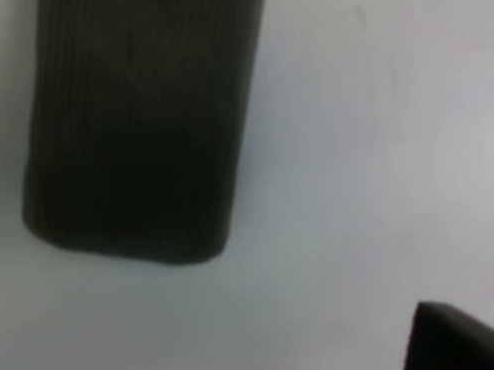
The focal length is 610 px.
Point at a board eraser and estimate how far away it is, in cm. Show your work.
Location: (146, 53)
Edge pixels: (34, 103), (243, 120)
Size in the image = √((243 − 34)² + (120 − 103)²) = 210 px
Physical size ≈ 5.5 cm
Depth = focal length × physical size ÷ size in the image = 610 × 5.5 ÷ 210 = 16.0 cm
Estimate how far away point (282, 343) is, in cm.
19.9
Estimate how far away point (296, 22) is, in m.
0.167
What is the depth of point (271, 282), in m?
0.192
